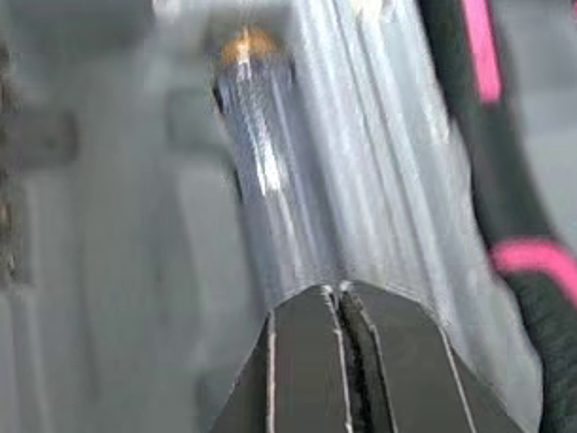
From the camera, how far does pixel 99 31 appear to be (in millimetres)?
131

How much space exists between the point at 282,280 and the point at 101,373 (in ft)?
0.105

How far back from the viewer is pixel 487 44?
0.130 meters

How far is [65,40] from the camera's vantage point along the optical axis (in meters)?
0.131

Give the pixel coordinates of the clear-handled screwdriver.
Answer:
[277, 182]

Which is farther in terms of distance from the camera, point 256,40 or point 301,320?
point 256,40

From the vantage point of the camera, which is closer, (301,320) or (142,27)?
(301,320)

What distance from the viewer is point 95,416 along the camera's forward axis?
0.360 ft

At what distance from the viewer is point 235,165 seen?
0.125 m

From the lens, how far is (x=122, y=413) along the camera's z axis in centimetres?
11.1

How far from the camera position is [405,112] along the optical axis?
12.0 centimetres

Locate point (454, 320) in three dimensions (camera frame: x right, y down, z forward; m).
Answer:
(0.025, 0.016, 0.110)

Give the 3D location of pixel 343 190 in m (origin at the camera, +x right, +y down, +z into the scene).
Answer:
(0.008, -0.004, 0.114)

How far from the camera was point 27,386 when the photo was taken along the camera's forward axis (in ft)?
0.340

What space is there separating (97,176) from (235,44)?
3.3cm

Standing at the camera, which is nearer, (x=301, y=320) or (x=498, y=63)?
(x=301, y=320)

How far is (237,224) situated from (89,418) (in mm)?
39

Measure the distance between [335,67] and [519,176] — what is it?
1.36 inches
